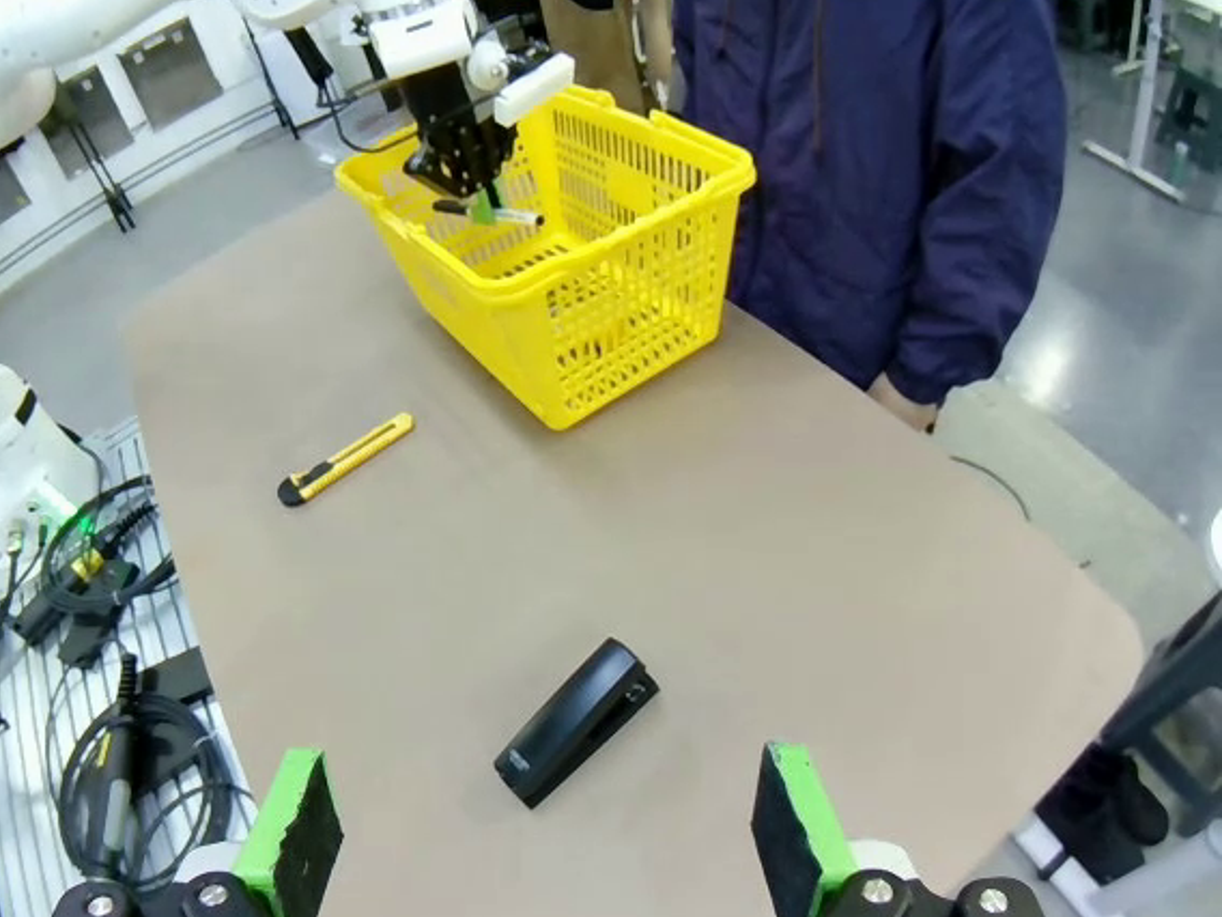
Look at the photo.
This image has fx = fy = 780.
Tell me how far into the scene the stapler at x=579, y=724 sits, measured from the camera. 46.9 cm.
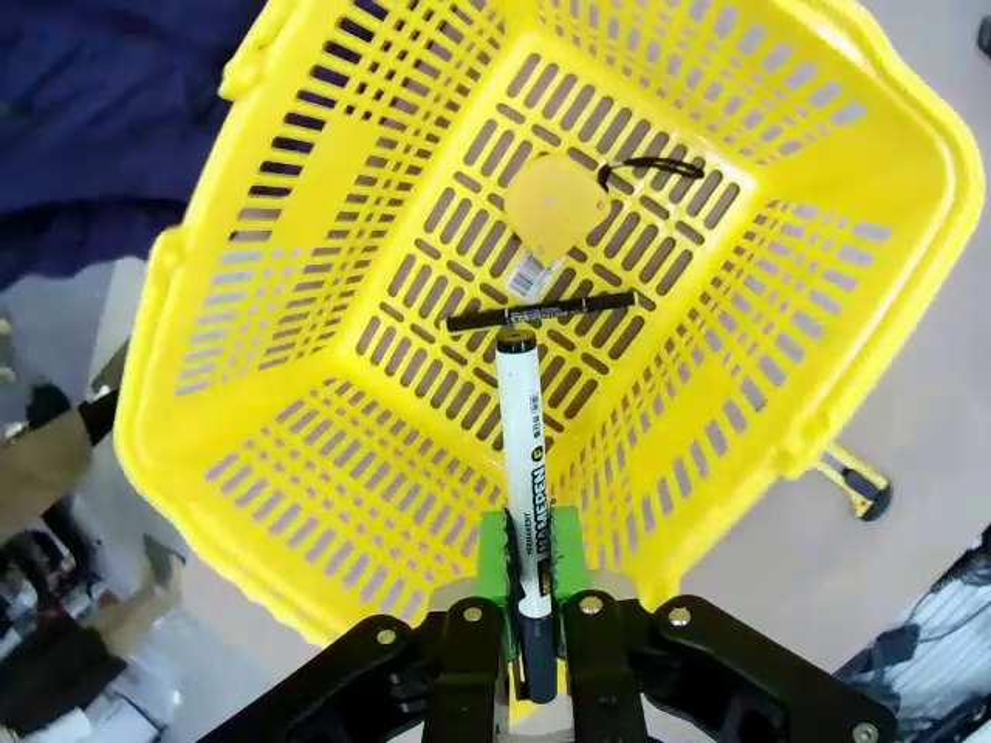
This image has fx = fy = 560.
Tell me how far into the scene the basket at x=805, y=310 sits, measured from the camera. 20.7 cm.
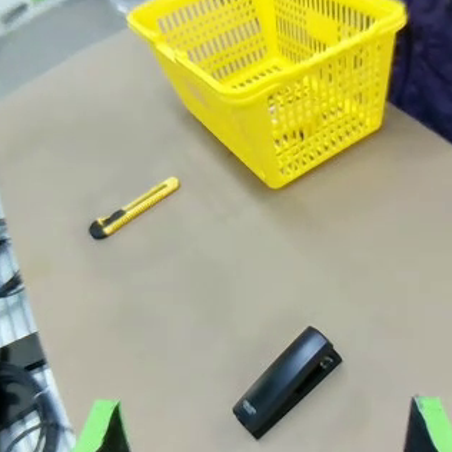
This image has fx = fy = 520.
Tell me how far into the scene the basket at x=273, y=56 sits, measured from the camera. 86.2 cm.
